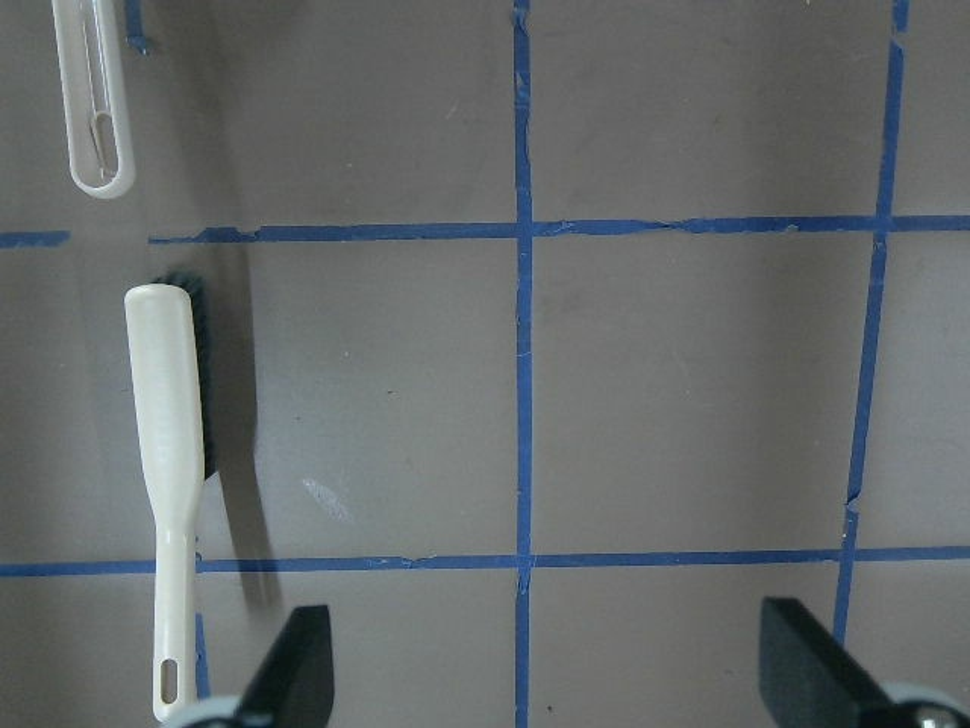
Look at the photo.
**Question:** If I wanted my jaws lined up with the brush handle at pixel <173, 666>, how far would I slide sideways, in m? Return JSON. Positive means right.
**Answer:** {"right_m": -0.213}

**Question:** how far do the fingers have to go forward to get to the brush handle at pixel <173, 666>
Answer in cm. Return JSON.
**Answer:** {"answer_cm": 26.5}

